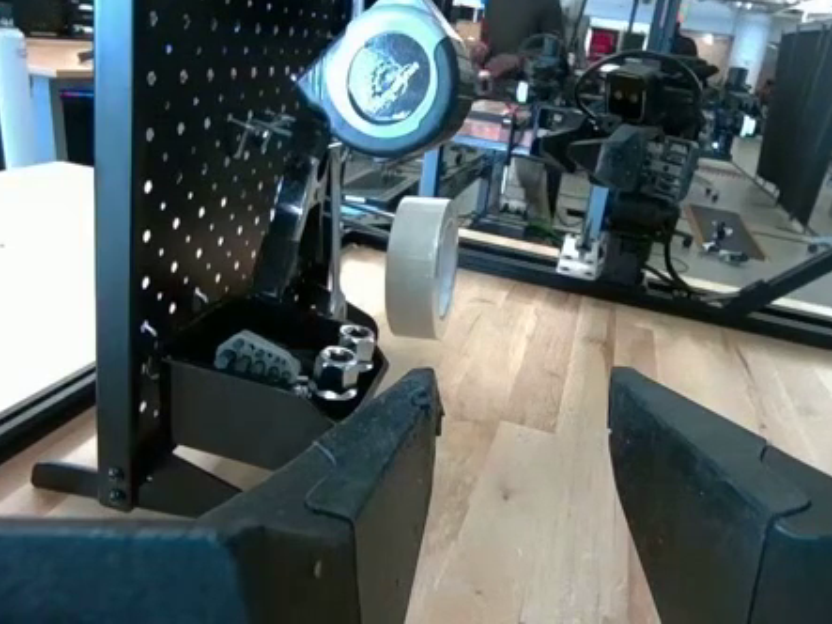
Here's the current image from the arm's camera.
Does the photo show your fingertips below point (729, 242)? Yes.
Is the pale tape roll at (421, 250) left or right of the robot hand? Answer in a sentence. For alignment with the pale tape roll at (421, 250), the direction of travel is left.
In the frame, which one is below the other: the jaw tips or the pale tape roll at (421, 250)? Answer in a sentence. The jaw tips appear below the pale tape roll at (421, 250) in the frame.
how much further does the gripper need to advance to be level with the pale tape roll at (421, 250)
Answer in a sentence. The forward offset of the pale tape roll at (421, 250) from the gripper's fingertips along the gripper's axis is 33.1 centimeters.
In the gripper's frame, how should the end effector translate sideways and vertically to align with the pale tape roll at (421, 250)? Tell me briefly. You'd move 4.9 centimeters to the left and 6.9 centimeters down.
